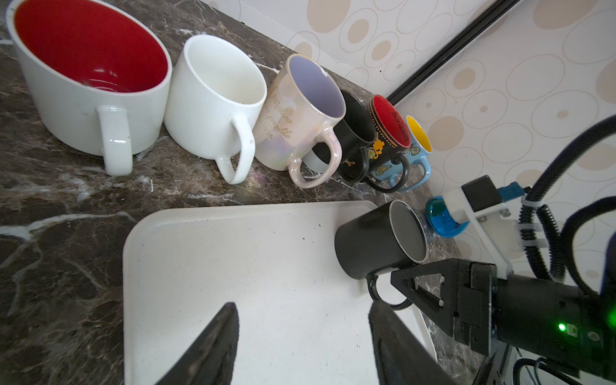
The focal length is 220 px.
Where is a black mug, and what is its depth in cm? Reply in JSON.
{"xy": [379, 242], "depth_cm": 25.9}
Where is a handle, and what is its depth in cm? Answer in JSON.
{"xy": [112, 115], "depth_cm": 15.0}
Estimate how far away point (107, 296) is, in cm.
16.0
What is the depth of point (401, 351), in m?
0.07
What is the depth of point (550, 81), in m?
0.53
